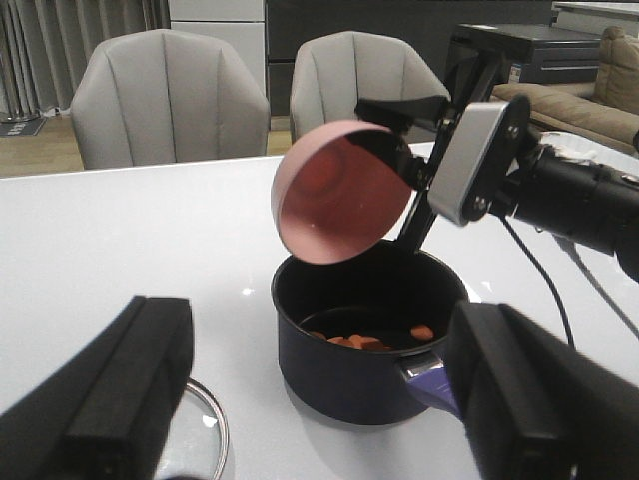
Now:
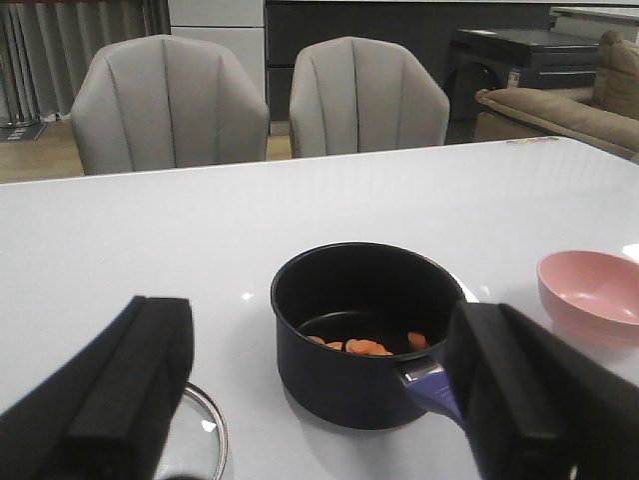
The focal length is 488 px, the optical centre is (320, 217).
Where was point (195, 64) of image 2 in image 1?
[195, 59]
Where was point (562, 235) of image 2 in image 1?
hidden
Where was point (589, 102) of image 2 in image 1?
[591, 97]
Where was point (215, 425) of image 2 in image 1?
[216, 420]
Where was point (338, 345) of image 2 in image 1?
[340, 340]
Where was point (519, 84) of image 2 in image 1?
[520, 79]
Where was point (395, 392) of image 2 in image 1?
[397, 388]
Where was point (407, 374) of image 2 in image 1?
[409, 370]
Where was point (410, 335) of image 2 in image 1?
[413, 330]
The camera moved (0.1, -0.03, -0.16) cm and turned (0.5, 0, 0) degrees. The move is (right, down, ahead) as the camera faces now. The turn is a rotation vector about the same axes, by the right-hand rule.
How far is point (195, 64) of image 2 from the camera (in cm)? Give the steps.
In image 1: (195, 59)
Lens distortion: small
With the camera's turn undone = (195, 59) rotated by (-0.5, 0, 0) degrees = (195, 64)
Shift in x = 195 - 195 = 0 px, too small to triangulate
Depth ≈ 131.5 cm
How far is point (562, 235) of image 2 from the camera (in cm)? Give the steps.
In image 1: hidden, so can't triangulate
Depth ≈ 71.9 cm
